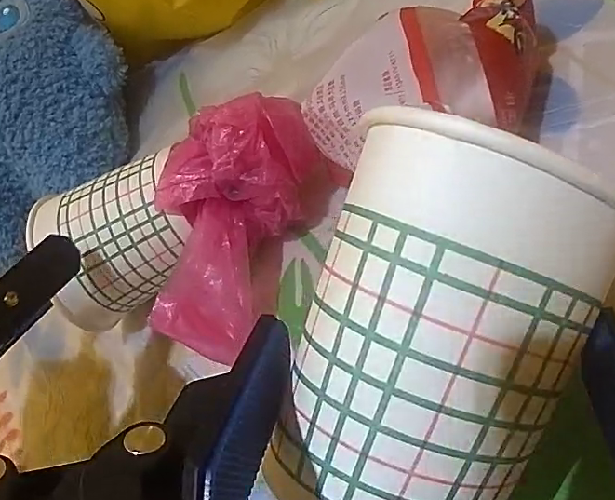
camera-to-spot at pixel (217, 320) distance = 20 cm
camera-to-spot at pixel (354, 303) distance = 10 cm
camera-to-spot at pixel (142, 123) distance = 36 cm
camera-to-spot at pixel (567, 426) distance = 13 cm
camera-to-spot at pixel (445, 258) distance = 9 cm
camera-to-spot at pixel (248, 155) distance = 20 cm
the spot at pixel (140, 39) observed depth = 34 cm
